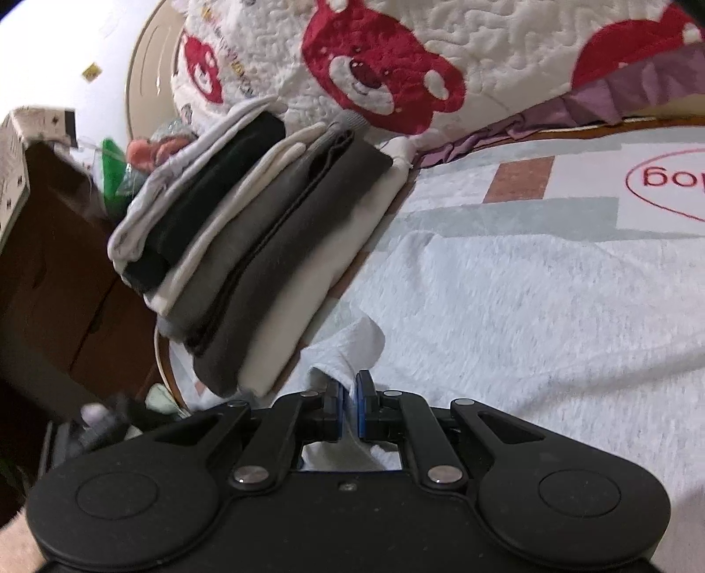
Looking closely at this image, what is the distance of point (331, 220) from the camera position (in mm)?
369

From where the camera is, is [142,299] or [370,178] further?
[142,299]

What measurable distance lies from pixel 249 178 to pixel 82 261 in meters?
0.513

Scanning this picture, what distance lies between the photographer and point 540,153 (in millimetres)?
262

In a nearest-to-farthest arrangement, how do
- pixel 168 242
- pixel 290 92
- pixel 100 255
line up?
pixel 168 242
pixel 290 92
pixel 100 255

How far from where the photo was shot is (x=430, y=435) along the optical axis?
7.3 cm

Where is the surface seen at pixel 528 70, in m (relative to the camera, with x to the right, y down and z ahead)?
(0.176, -0.229, 0.219)

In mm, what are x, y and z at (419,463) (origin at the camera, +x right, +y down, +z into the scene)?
(15, 32, 61)

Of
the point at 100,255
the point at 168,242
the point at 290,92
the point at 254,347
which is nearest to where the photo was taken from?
the point at 168,242

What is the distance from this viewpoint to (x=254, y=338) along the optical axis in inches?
13.42

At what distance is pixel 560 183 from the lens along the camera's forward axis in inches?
8.89

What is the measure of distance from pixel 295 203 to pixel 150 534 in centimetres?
35.9

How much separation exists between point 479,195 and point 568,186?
10.0 cm

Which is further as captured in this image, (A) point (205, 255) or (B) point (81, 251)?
(B) point (81, 251)

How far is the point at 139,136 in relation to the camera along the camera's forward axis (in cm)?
91.0

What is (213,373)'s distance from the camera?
1.050 feet

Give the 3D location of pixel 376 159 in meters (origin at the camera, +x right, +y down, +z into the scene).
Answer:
(0.037, -0.183, 0.380)

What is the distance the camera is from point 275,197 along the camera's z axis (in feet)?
1.173

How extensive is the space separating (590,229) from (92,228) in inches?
32.24

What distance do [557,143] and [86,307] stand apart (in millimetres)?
863

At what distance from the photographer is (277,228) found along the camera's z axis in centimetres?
35.5

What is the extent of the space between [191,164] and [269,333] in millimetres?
208
